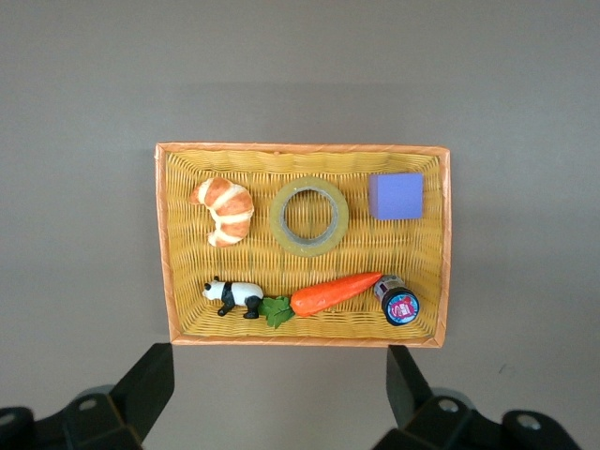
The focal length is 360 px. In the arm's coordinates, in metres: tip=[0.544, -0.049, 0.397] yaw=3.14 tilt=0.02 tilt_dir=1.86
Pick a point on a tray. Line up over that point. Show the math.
Tray: at (301, 148)
Spot straight below the gripper: (294, 247)
Error right in the picture ≈ 0.013 m
Error up in the picture ≈ 0.134 m
Picture right, in the arm's axes = (cos(yaw), sin(yaw)) = (cos(3.14), sin(3.14)) = (-1.000, 0.002)
Picture up, in the arm's axes = (-sin(yaw), cos(yaw)) = (-0.002, -1.000)
Move = error right · picture right + error up · picture up = 0.013 · (-1.000, 0.002) + 0.134 · (-0.002, -1.000) = (-0.013, -0.134) m
Target = tip + move = (0.544, -0.049) + (-0.013, -0.134) = (0.531, -0.183) m
Length of the move = √((-0.013)² + (-0.134)²) = 0.135 m
Already lined up (within 0.02 m)? 0.135 ≥ 0.02, so no
